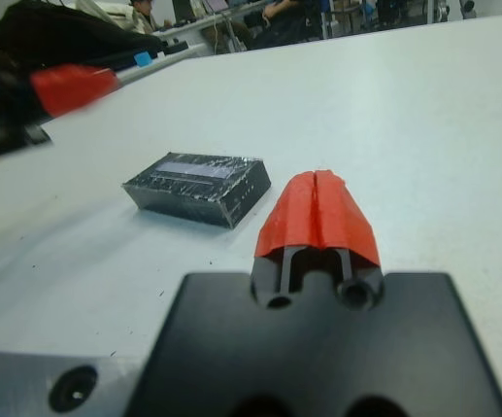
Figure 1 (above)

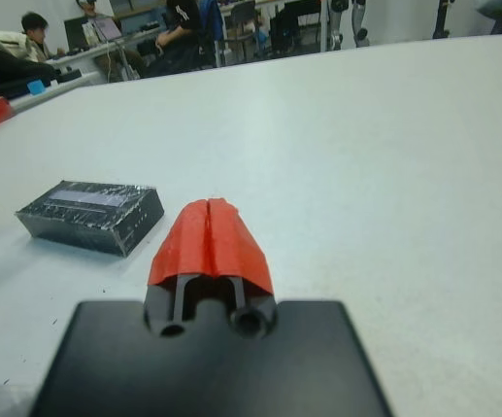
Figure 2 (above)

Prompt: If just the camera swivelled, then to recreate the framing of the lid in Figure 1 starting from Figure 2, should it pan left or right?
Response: left

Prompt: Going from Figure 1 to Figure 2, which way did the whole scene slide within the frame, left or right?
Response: left

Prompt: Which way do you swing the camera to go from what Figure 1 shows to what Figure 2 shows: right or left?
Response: right

